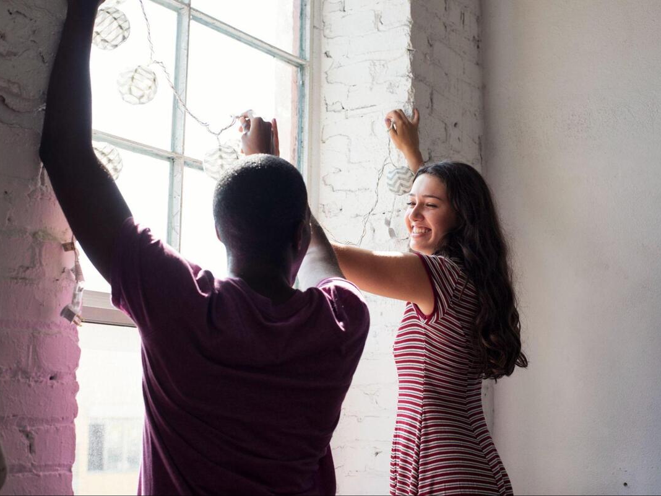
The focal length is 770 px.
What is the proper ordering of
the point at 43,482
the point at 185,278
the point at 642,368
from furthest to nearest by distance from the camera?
the point at 642,368 > the point at 43,482 > the point at 185,278

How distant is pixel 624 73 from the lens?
2.43 metres

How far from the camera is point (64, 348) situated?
132 cm

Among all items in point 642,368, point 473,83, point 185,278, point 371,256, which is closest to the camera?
point 185,278

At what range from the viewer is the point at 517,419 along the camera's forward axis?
8.11 feet

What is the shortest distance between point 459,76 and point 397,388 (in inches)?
42.7

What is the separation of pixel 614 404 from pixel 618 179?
684mm

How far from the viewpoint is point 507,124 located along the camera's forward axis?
105 inches

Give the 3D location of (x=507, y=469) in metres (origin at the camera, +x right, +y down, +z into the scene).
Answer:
(0.57, 0.71, 2.46)

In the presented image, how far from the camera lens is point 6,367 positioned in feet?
3.97

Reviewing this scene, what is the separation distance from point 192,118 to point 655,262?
4.64ft

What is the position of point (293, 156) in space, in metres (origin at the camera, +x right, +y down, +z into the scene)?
(-0.12, -0.28, 2.39)

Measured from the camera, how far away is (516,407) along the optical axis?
2485 mm

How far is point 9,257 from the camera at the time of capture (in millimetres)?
1240

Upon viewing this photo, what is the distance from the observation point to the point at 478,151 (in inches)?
105

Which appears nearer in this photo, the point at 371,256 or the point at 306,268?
the point at 306,268

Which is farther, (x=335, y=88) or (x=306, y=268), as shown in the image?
(x=335, y=88)

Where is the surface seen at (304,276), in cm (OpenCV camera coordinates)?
(-5, 5, 140)

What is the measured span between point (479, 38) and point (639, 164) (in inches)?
30.0

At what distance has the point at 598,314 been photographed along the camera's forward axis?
2379 millimetres

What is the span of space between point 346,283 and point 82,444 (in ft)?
2.58

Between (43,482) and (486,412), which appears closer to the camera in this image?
(43,482)

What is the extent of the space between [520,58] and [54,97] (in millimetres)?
1850
